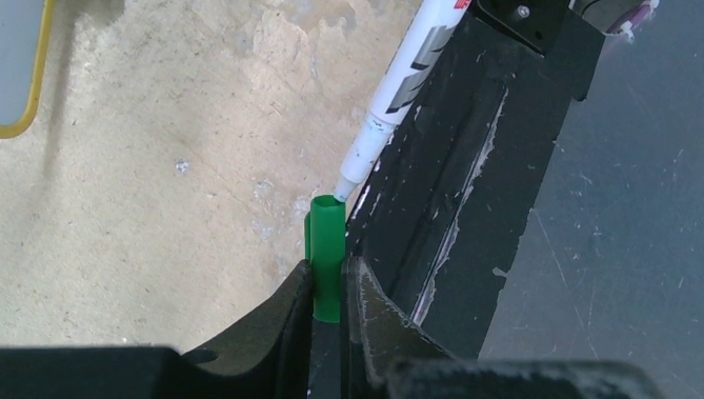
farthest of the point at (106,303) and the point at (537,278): The point at (537,278).
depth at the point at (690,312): 34 cm.
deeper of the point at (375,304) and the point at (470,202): The point at (470,202).
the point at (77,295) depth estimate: 23 cm.
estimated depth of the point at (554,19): 33 cm.
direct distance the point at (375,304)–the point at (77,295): 19 cm.
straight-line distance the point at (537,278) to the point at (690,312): 15 cm.
